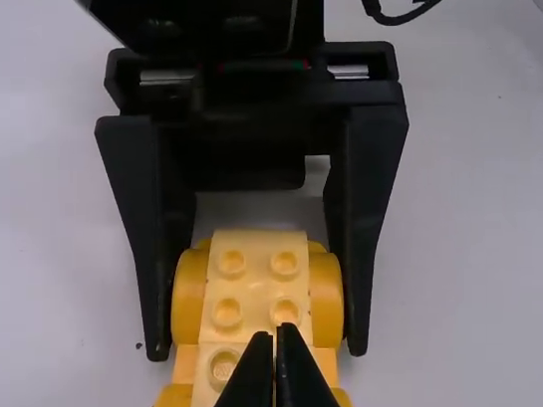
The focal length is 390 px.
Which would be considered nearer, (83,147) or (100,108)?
(83,147)

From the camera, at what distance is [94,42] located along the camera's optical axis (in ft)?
0.881

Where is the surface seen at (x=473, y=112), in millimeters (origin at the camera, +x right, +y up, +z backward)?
(122, 55, -234)

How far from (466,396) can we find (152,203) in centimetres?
12.7

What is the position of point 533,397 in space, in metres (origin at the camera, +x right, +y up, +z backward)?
(0.093, -0.069, -0.135)

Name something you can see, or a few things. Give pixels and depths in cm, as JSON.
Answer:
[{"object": "yellow car", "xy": [256, 278], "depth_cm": 12.4}]

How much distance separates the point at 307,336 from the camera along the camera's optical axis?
115mm

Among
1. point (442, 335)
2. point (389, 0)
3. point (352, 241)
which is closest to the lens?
point (352, 241)

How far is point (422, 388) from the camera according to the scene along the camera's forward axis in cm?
13.5

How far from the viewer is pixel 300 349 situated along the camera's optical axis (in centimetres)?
7.8

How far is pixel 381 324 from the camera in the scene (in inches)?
5.89

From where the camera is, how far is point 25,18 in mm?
286

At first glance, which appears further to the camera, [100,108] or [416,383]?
[100,108]

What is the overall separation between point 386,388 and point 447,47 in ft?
0.811

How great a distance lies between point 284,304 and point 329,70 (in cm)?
8.1

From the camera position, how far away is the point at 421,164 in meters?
0.205

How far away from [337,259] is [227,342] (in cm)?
4.7

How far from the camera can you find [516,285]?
162 millimetres
